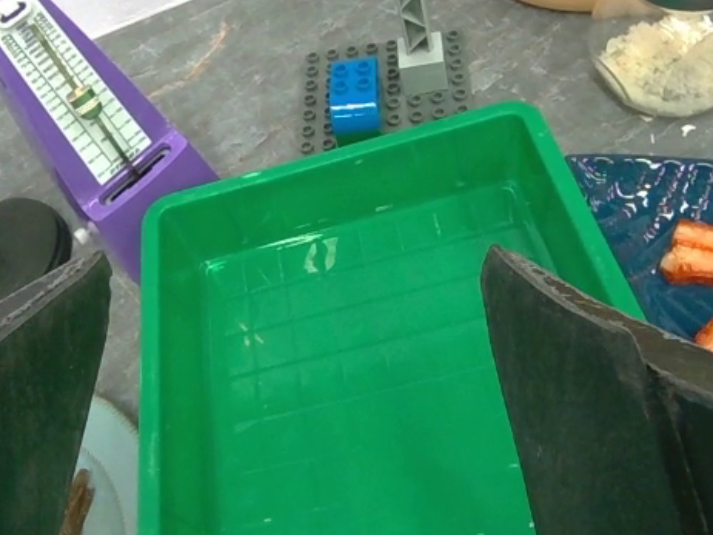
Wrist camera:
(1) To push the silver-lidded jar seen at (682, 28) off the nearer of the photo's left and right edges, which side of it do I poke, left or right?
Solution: left
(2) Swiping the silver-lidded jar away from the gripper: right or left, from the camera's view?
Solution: right
